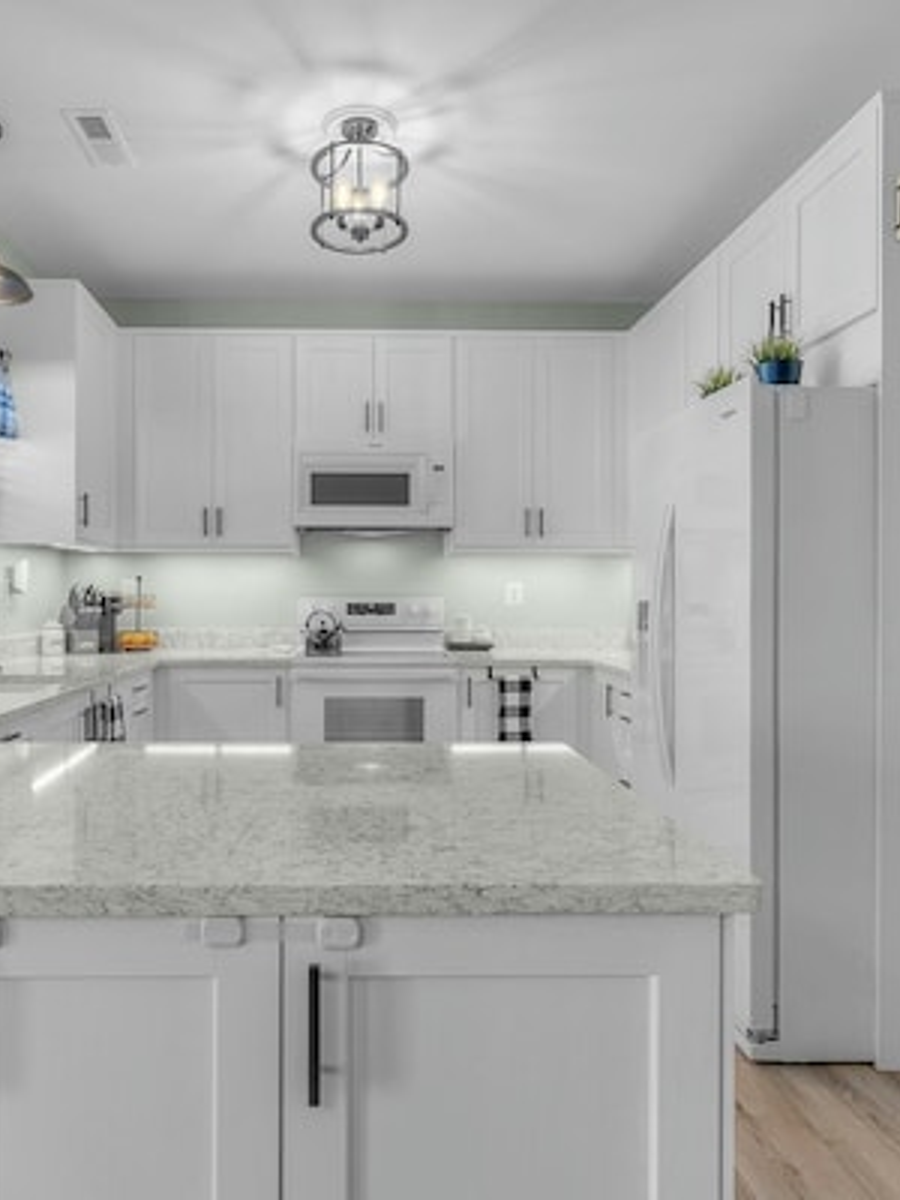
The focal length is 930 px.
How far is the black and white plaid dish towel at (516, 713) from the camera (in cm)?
405.5
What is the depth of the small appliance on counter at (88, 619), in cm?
432.0
